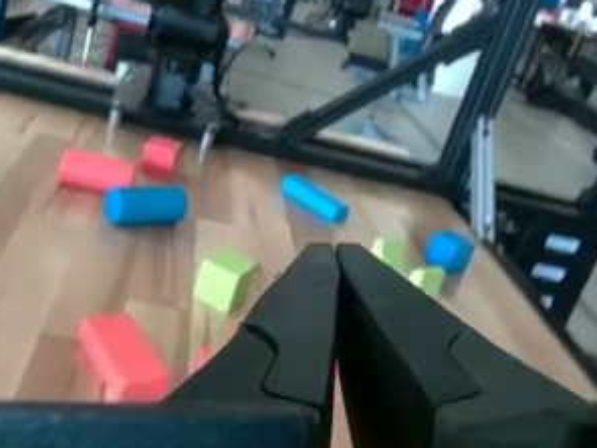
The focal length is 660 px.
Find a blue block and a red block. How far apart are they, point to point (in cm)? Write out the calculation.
Blue block: at (301, 188), depth ~ 66.6 cm
Red block: at (122, 356), depth ~ 35.5 cm
Difference in the image plane ~ 13.2 cm
Depth difference = 66.6 - 35.5 = 31.1 cm
Total distance = sqrt(difference in the image plane**2 + depth difference**2) = sqrt(13.2**2 + 31.1**2) = 33.8 cm
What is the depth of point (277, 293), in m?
0.085
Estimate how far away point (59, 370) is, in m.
0.351
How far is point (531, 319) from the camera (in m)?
0.569
